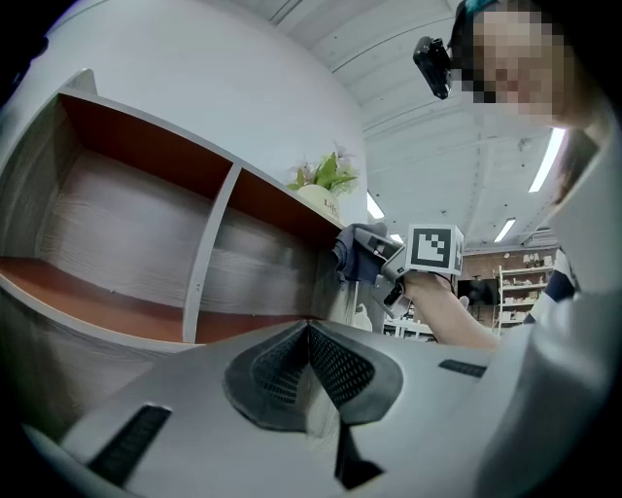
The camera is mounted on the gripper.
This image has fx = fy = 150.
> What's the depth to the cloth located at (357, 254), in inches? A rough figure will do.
I'd estimate 12 inches.
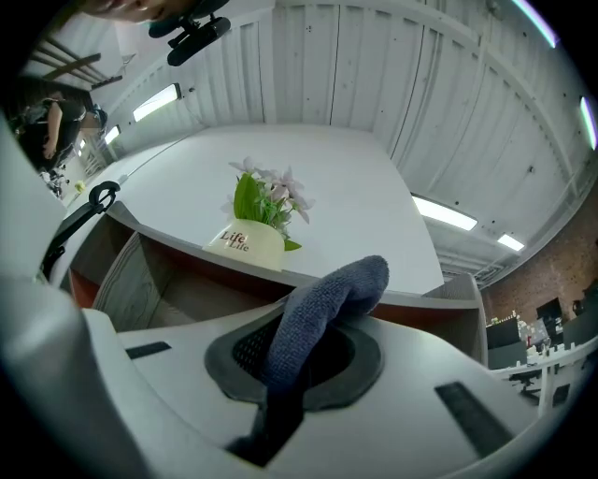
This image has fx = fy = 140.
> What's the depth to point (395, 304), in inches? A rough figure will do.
I'd estimate 5 inches.
